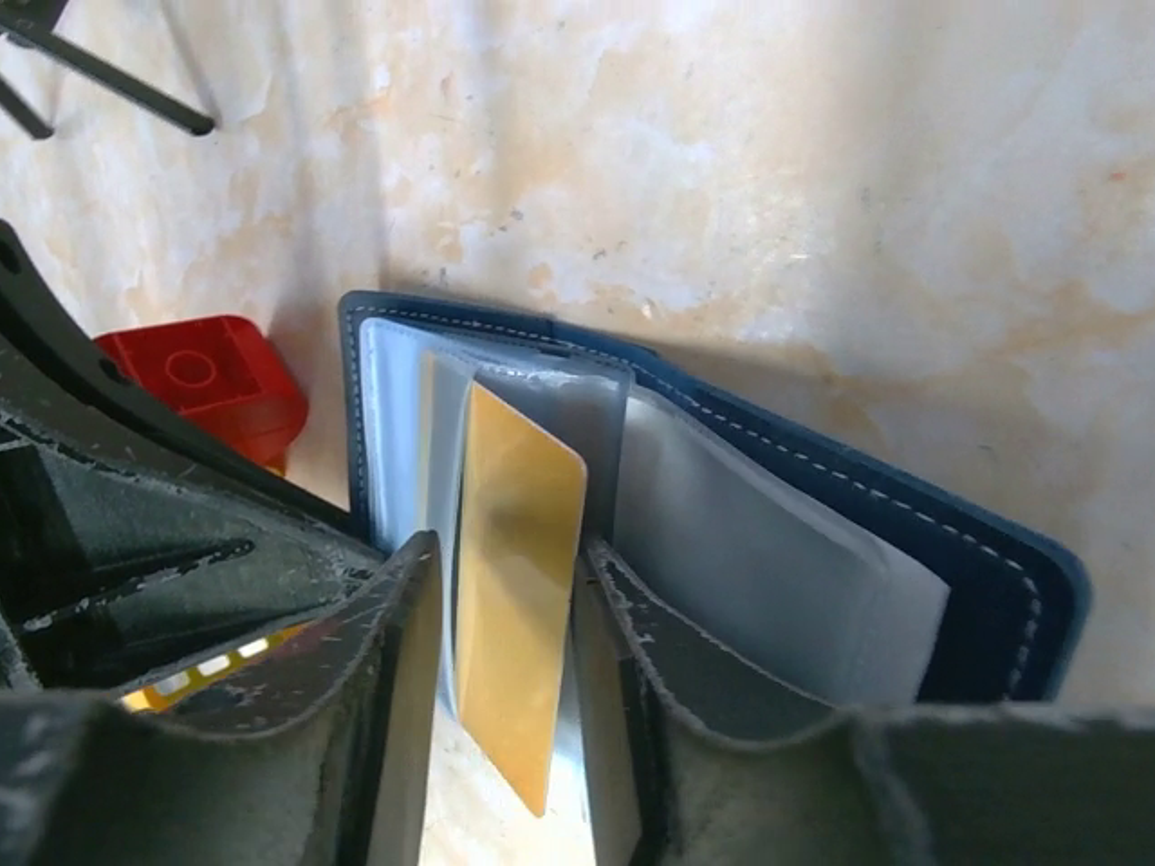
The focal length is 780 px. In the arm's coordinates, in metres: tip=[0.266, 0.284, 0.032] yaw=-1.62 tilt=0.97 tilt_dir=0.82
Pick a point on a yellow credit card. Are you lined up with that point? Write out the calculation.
Yellow credit card: pixel (526, 473)
Spot straight below the gripper: (512, 544)
Offset right in the picture: about 0.003 m
Offset up in the picture: about 0.015 m
Picture right, in the arm's axes = (cos(yaw), sin(yaw)) = (cos(-1.62), sin(-1.62)) = (-0.049, -0.999)
Picture up, in the arm's axes = (-sin(yaw), cos(yaw)) = (0.999, -0.049)
Move = offset right * picture right + offset up * picture up = 0.003 * (-0.049, -0.999) + 0.015 * (0.999, -0.049) = (0.015, -0.004) m
New position = tip + move = (0.266, 0.284) + (0.015, -0.004) = (0.281, 0.280) m
Distance to move = sqrt(0.015^2 + (-0.004)^2) = 0.016 m
Lined up (within 0.02 m)? 0.016 < 0.02, so yes
